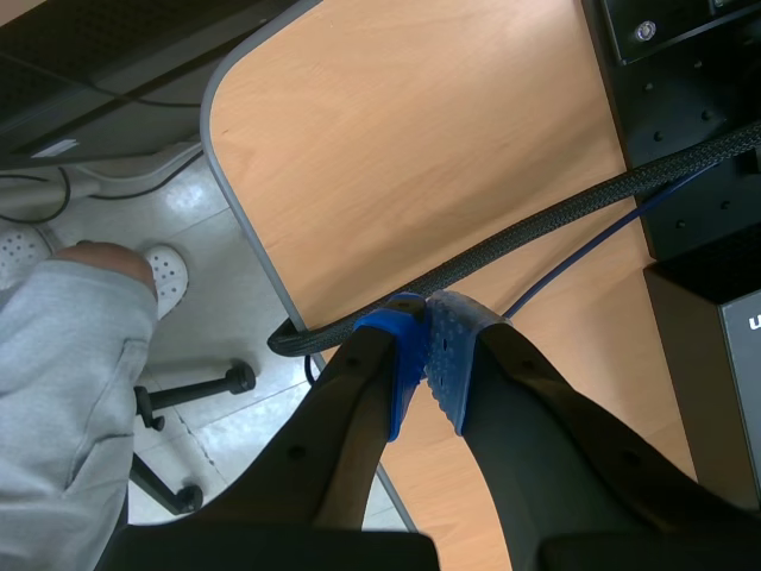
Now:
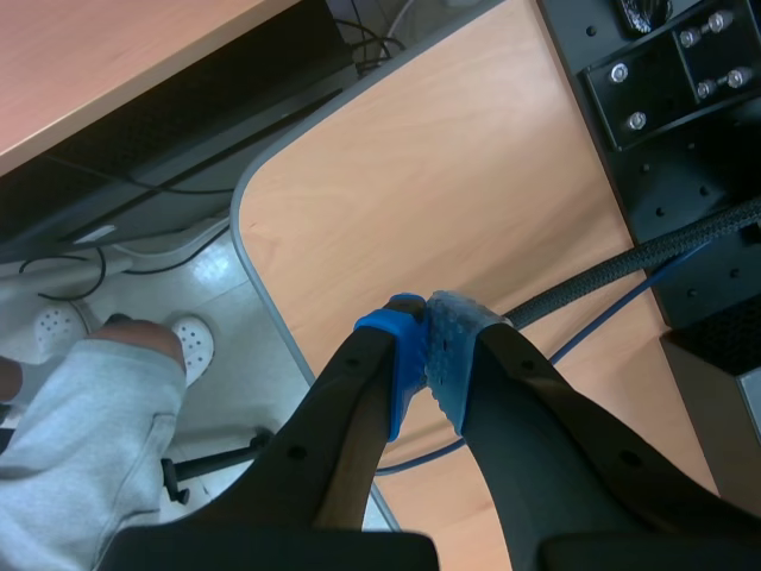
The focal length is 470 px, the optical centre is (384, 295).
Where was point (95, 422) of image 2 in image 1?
[63, 346]
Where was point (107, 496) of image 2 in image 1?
[78, 419]
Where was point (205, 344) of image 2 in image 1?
[179, 274]
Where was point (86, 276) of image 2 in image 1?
[48, 198]
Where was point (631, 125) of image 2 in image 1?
[639, 36]
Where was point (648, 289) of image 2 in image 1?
[637, 219]
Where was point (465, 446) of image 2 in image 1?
hidden
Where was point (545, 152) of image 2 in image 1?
[544, 64]
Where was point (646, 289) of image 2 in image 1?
[635, 218]
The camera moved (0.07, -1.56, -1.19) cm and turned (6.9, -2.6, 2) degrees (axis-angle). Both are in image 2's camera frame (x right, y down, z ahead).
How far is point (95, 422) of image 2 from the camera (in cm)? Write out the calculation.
Same point in image 1: (63, 346)
Lens distortion: small
Without the rotation = (63, 346) rotated by (-6.9, 2.6, -2) degrees = (90, 413)
Parallax in y = 413 - 422 = -9 px, too small to triangulate
Depth by eye: about 54.1 cm
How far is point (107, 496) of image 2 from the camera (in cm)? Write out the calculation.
Same point in image 1: (78, 419)
Lens distortion: small
Without the rotation = (78, 419) rotated by (-6.9, 2.6, -2) degrees = (101, 488)
Parallax in y = 488 - 496 = -8 px, too small to triangulate
Depth by eye: about 55.4 cm
